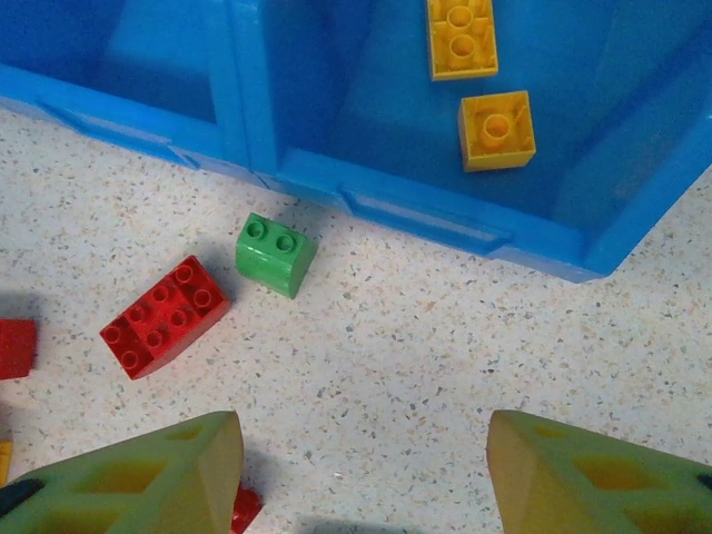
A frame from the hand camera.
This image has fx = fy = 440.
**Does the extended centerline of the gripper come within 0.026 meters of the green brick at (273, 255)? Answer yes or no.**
No.

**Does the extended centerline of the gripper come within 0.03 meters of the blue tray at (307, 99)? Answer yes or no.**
No.

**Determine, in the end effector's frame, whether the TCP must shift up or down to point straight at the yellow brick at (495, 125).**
up

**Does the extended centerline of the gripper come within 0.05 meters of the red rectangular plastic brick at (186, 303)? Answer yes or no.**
No.

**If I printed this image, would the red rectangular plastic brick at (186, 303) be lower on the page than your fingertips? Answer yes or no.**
No.

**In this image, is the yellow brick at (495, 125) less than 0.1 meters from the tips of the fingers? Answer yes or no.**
No.

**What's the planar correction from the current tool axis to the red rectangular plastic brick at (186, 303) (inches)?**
left: 3.5, then down: 1.6

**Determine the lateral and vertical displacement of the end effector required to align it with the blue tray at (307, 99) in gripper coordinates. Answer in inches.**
left: 1.0, then up: 2.2

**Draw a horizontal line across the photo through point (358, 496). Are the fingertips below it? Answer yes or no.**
No.

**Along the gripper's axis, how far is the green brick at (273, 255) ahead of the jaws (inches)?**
4.8

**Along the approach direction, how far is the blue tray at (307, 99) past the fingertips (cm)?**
13.8

